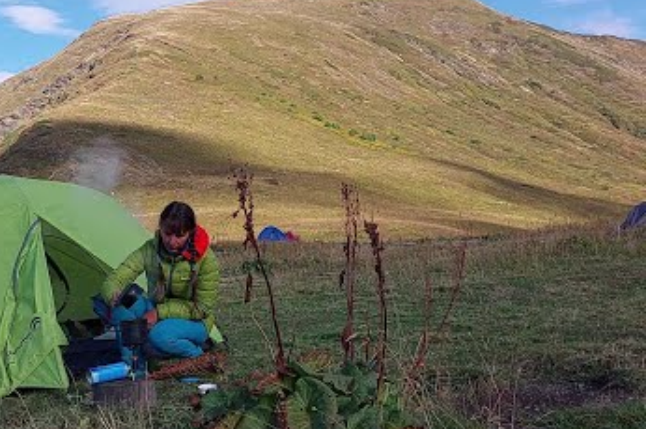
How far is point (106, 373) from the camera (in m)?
7.820
